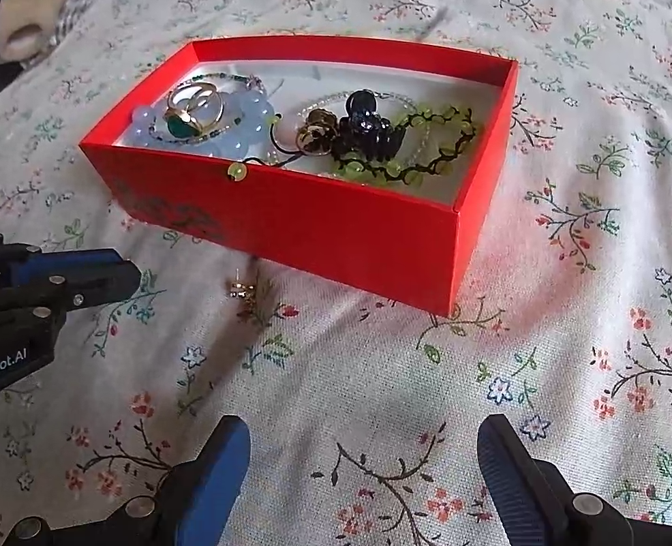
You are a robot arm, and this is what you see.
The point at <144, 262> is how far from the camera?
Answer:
190 millimetres
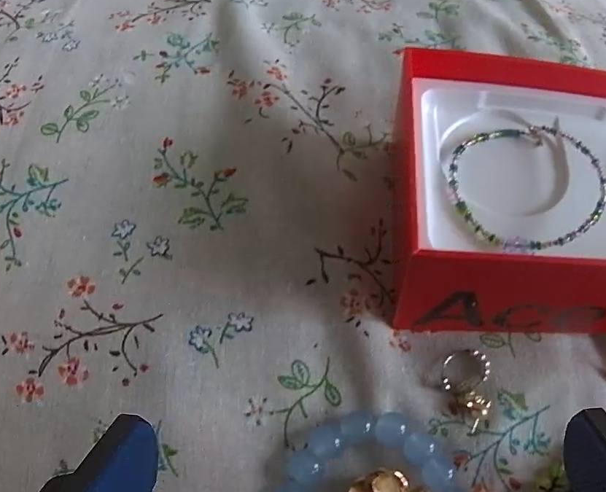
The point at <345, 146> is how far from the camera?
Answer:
237 millimetres
